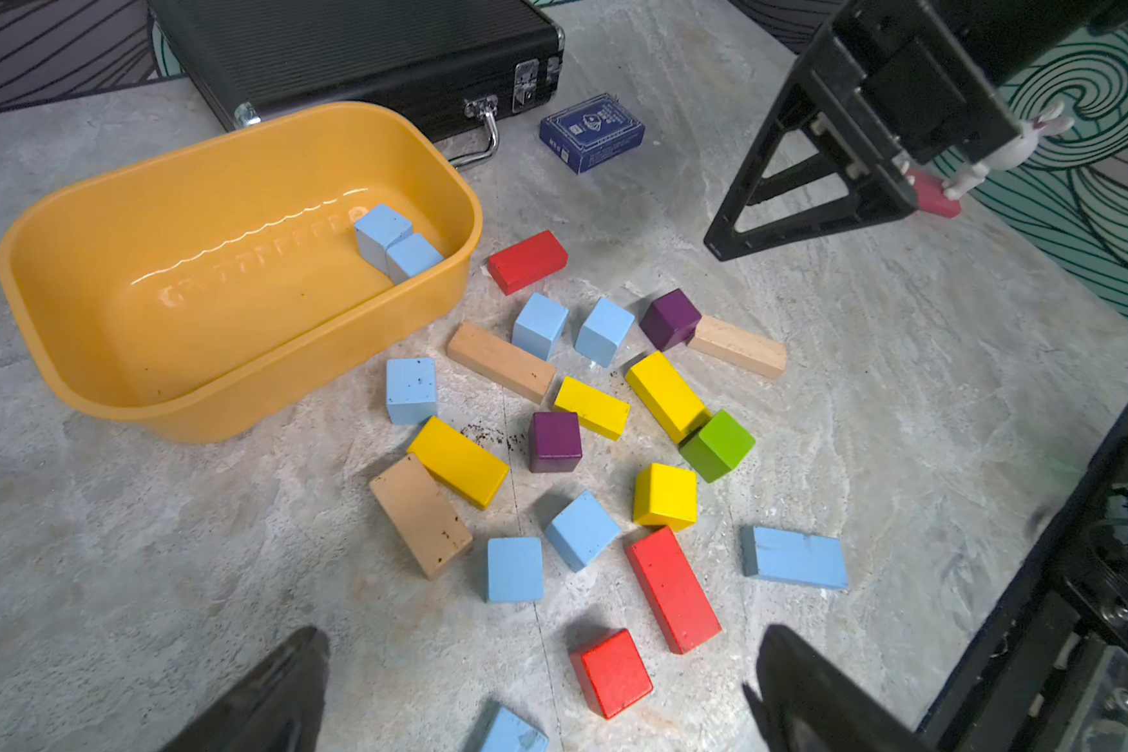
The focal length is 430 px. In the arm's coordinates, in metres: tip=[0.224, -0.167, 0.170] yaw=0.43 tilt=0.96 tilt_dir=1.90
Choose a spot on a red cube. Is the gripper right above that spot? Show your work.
Red cube: at (611, 672)
Where the gripper would land: (501, 637)
Offset right in the image ≈ 0.055 m
Offset up in the image ≈ -0.015 m
Image right, in the arm's axes = (cos(yaw), sin(yaw)) = (cos(0.43), sin(0.43)) = (0.909, 0.417)
Image up, in the arm's axes = (-sin(yaw), cos(yaw)) = (-0.417, 0.909)
Move = offset right × image right + offset up × image up = 0.055 × (0.909, 0.417) + (-0.015) × (-0.417, 0.909) = (0.056, 0.009) m
New position = tip + move = (0.224, -0.167) + (0.056, 0.009) = (0.280, -0.158) m
Length of the move = √(0.056² + 0.009²) = 0.057 m
Lined up (within 0.02 m)? 0.057 ≥ 0.02, so no
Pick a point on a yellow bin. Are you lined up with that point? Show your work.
Yellow bin: at (195, 294)
Where the gripper would land: (501, 637)
Offset right in the image ≈ -0.220 m
Offset up in the image ≈ 0.199 m
Image right, in the arm's axes = (cos(yaw), sin(yaw)) = (cos(0.43), sin(0.43)) = (0.909, 0.417)
Image up, in the arm's axes = (-sin(yaw), cos(yaw)) = (-0.417, 0.909)
Move = offset right × image right + offset up × image up = -0.220 × (0.909, 0.417) + 0.199 × (-0.417, 0.909) = (-0.283, 0.089) m
New position = tip + move = (0.224, -0.167) + (-0.283, 0.089) = (-0.059, -0.078) m
Length of the move = √((-0.283)² + 0.089²) = 0.297 m
Lined up (within 0.02 m)? 0.297 ≥ 0.02, so no
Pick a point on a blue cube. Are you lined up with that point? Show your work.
Blue cube: at (543, 318)
Where the gripper would land: (501, 637)
Offset right in the image ≈ 0.020 m
Offset up in the image ≈ 0.185 m
Image right, in the arm's axes = (cos(yaw), sin(yaw)) = (cos(0.43), sin(0.43)) = (0.909, 0.417)
Image up, in the arm's axes = (-sin(yaw), cos(yaw)) = (-0.417, 0.909)
Move = offset right × image right + offset up × image up = 0.020 × (0.909, 0.417) + 0.185 × (-0.417, 0.909) = (-0.059, 0.177) m
New position = tip + move = (0.224, -0.167) + (-0.059, 0.177) = (0.165, 0.010) m
Length of the move = √((-0.059)² + 0.177²) = 0.187 m
Lined up (within 0.02 m)? 0.187 ≥ 0.02, so no
